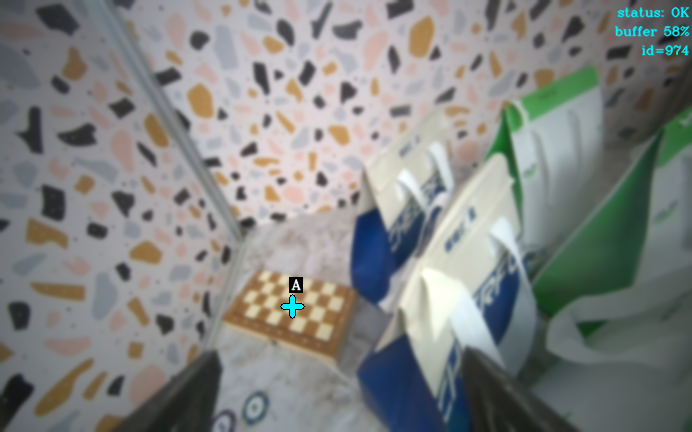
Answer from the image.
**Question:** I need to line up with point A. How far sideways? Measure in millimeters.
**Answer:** left 90 millimetres

